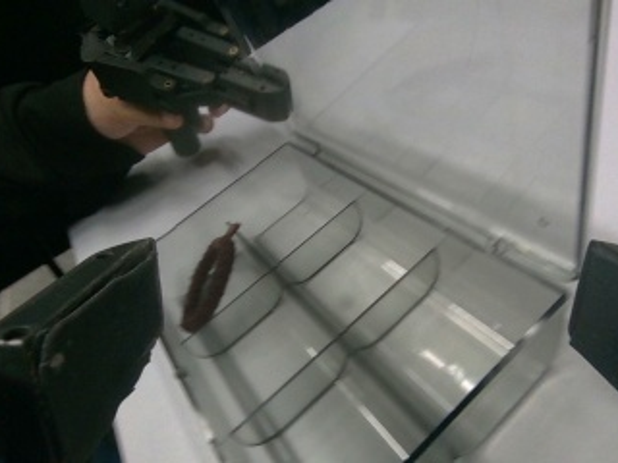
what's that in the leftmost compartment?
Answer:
a dark reddish-brown, fuzzy-looking twisted loop
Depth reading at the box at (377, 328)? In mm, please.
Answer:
About 203 mm.
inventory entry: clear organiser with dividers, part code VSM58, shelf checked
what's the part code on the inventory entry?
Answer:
VSM58
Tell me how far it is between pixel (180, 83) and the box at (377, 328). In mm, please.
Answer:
About 175 mm.
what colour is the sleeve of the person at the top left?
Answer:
the sleeve is black.
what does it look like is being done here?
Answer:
sorting items into a divided container
